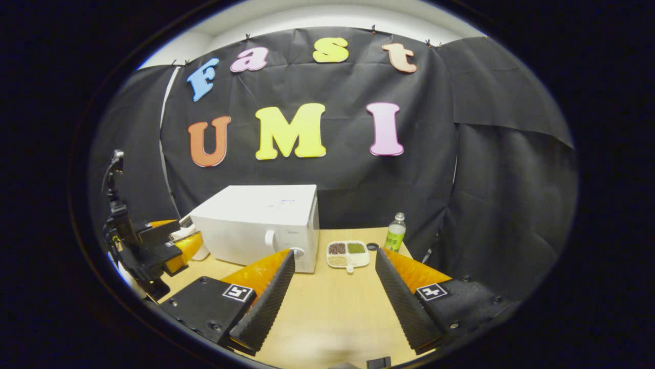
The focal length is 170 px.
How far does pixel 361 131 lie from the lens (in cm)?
76.1

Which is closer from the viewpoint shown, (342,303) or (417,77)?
(342,303)

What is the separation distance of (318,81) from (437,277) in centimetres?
93.4

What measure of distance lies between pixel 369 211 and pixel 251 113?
908 millimetres

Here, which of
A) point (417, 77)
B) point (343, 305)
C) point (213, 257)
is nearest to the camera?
point (343, 305)

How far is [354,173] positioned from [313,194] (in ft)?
1.05

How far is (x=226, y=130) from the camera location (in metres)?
0.72

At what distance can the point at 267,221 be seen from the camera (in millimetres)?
401

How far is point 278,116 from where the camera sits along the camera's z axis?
0.75m

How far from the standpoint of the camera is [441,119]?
2.288 ft

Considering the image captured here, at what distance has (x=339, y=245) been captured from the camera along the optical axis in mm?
629

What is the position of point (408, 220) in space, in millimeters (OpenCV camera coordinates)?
(471, 214, 892)

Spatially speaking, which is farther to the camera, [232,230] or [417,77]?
[417,77]

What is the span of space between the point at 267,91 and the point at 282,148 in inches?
15.13

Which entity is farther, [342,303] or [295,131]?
[295,131]

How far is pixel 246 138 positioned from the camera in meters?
0.77

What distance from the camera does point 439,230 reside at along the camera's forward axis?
3.060ft

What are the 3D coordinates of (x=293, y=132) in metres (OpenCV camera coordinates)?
(-0.188, -0.328, 0.781)

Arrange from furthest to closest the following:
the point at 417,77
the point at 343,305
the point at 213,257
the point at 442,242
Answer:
1. the point at 442,242
2. the point at 417,77
3. the point at 213,257
4. the point at 343,305

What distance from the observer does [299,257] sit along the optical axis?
1.451 ft

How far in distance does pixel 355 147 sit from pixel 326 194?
31.6 centimetres

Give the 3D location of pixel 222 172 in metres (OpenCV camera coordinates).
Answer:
(-0.602, -0.104, 0.773)

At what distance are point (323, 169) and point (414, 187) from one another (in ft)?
1.70
